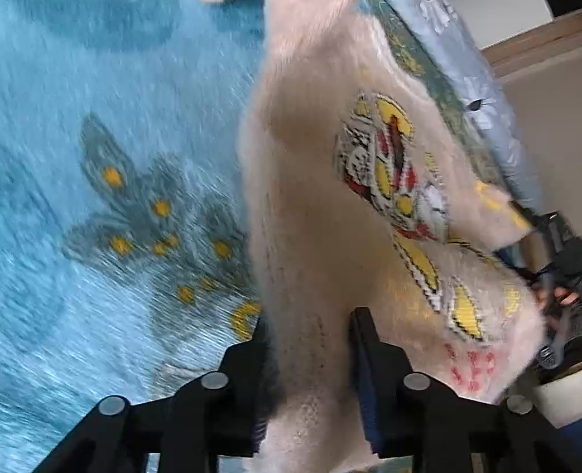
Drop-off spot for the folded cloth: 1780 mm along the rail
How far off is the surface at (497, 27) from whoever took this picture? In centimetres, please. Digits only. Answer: 134.4
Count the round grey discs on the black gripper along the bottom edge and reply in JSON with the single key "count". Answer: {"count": 4}
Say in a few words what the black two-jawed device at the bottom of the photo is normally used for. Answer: Gripping and holding objects
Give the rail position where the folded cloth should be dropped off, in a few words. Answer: 1780 mm
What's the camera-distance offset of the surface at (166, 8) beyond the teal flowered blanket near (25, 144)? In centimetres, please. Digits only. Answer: 5.9
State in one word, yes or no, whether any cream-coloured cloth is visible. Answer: Yes
